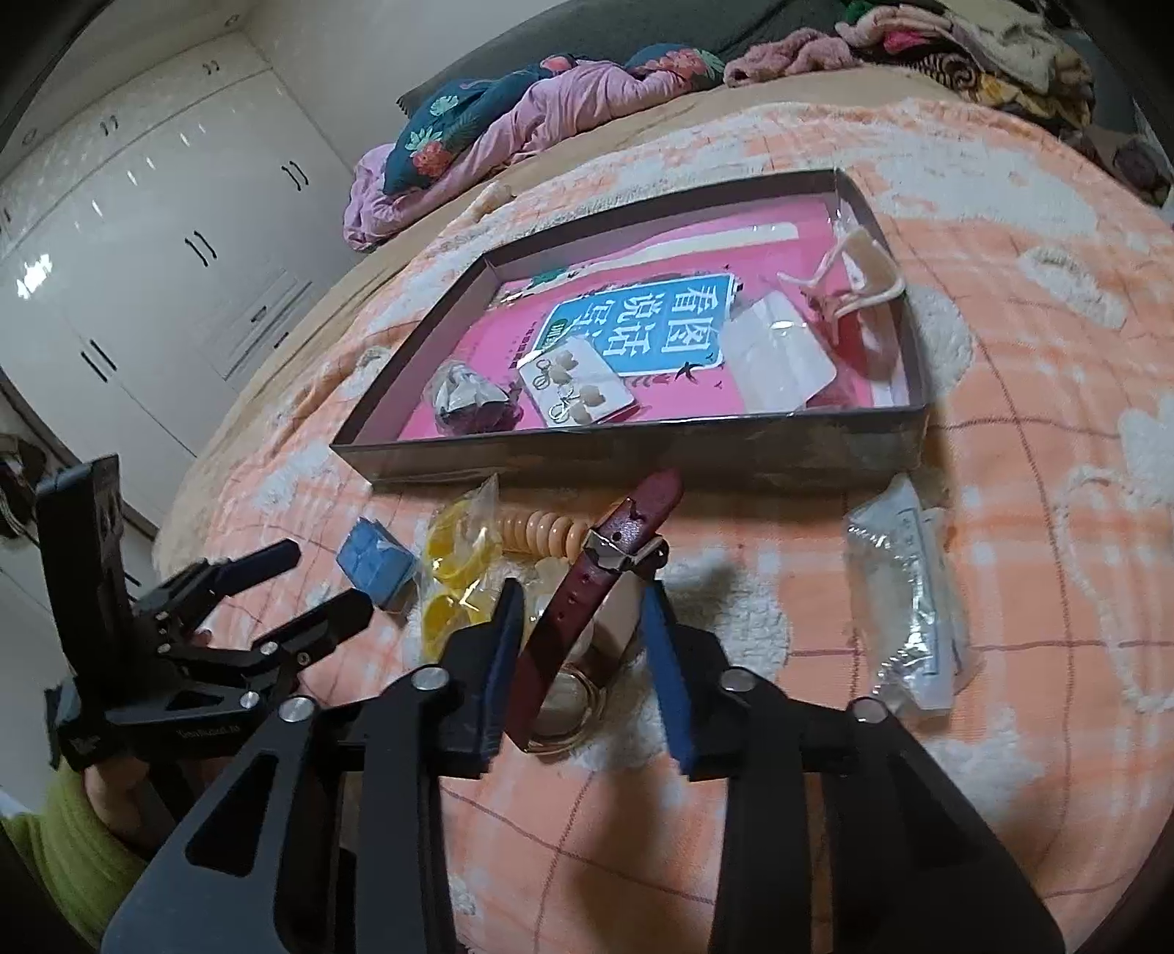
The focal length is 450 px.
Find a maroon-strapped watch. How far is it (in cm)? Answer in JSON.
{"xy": [588, 588], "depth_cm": 12.0}
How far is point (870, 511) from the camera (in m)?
0.120
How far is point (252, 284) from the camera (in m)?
1.740
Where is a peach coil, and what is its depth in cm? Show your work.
Location: (540, 533)
Opposite edges: (537, 559), (544, 511)
Apparent size = √((544 − 537)² + (559 − 511)²) = 49 px
Physical size ≈ 1.9 cm
Depth = focal length × physical size ÷ apparent size = 450 × 1.9 ÷ 49 = 17.4 cm
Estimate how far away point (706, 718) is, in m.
0.068
